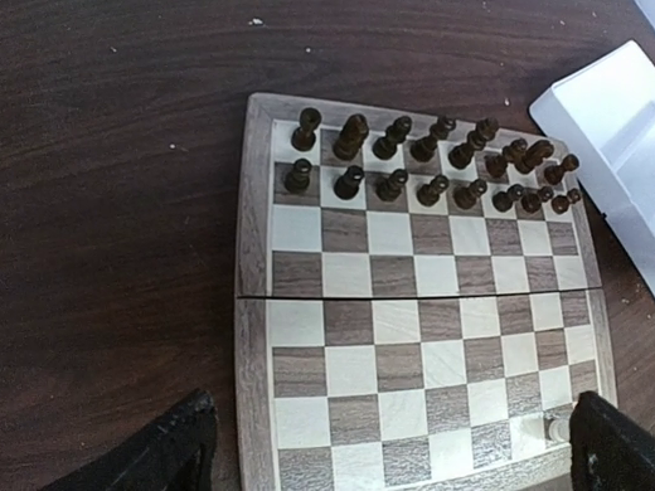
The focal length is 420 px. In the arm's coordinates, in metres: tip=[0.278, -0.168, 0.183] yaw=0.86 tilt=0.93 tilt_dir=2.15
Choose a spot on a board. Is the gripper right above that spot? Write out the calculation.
Board: at (417, 339)
Going straight down, the gripper lands at: (304, 402)
Offset right in the picture ≈ 0.069 m
Offset up in the picture ≈ 0.042 m
Picture right, in the arm's axes = (cos(yaw), sin(yaw)) = (cos(0.86), sin(0.86)) = (0.652, 0.758)
Picture up, in the arm's axes = (-sin(yaw), cos(yaw)) = (-0.758, 0.652)
Move = offset right · picture right + offset up · picture up = 0.069 · (0.652, 0.758) + 0.042 · (-0.758, 0.652) = (0.013, 0.080) m
Goal = tip + move = (0.278, -0.168) + (0.013, 0.080) = (0.291, -0.088) m
Distance to move = √(0.013² + 0.080²) = 0.081 m
Lined up (within 0.02 m)? 0.081 ≥ 0.02, so no
